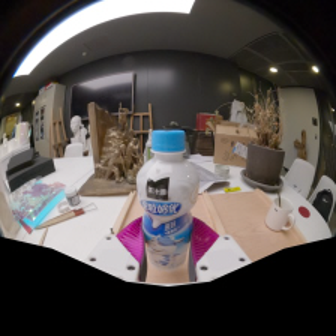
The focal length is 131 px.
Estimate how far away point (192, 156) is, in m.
1.081
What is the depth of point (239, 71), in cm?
225.2
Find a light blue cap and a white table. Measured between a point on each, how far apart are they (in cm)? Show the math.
Light blue cap: pixel (168, 141), depth: about 9.2 cm
White table: pixel (90, 240), depth: about 25.6 cm
Offset across the image: about 29.4 cm
Depth offset = 25.6 - 9.2 = 16.4 cm
Distance = sqrt(offset across the image^2 + depth offset^2) = sqrt(29.4^2 + 16.4^2) = 33.7 cm
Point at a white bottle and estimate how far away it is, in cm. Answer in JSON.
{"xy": [167, 203], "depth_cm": 9.3}
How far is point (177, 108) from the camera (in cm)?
236.0
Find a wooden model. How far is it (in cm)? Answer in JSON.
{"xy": [108, 158], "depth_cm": 54.4}
